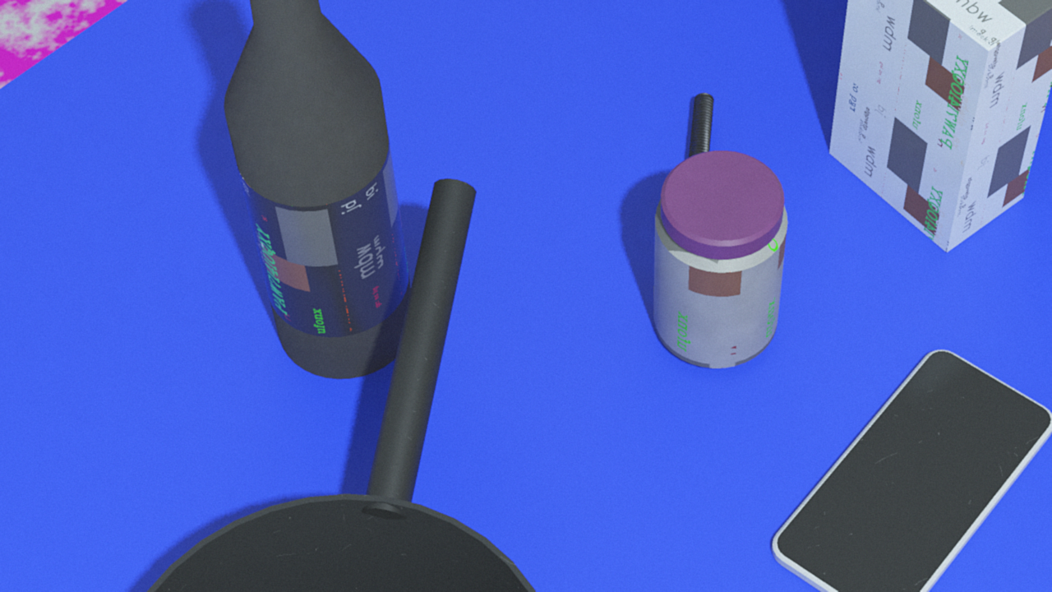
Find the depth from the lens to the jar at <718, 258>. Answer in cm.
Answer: 101.9 centimetres.
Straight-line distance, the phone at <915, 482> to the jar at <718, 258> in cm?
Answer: 15.6 centimetres.
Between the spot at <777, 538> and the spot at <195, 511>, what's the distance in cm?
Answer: 30.0 centimetres.
